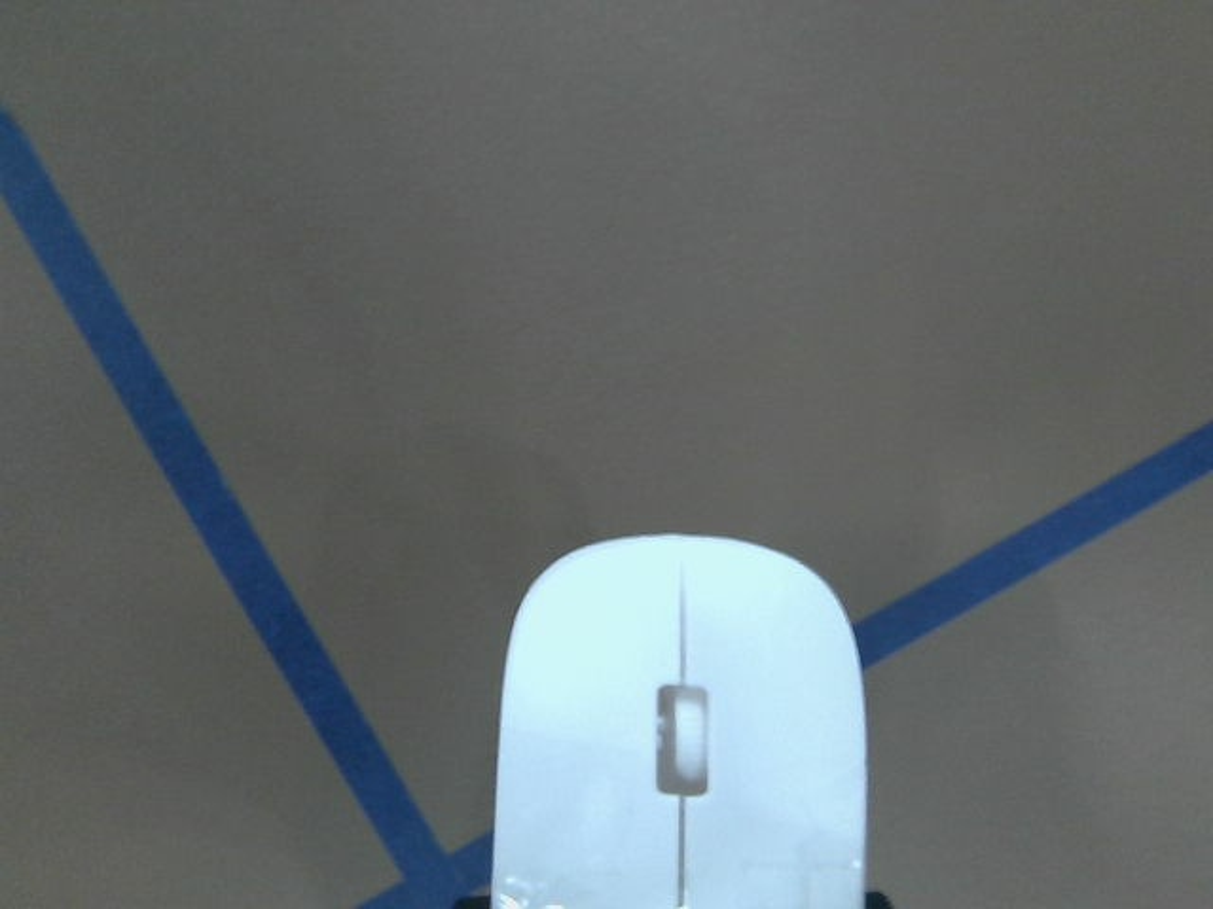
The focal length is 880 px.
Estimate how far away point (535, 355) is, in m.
0.185
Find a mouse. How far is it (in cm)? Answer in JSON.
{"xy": [685, 748], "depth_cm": 12.2}
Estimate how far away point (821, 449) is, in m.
0.190
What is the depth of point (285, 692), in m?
0.186
